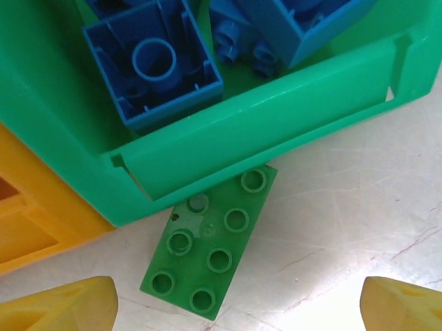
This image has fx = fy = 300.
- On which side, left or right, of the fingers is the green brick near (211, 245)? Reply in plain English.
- The green brick near (211, 245) lies to the gripper's left.
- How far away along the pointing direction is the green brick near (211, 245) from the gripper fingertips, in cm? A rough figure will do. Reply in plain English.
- For the fingertips to be even with the green brick near (211, 245), the arm must advance 3 cm.
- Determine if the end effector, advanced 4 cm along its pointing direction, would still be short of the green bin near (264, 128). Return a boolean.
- False
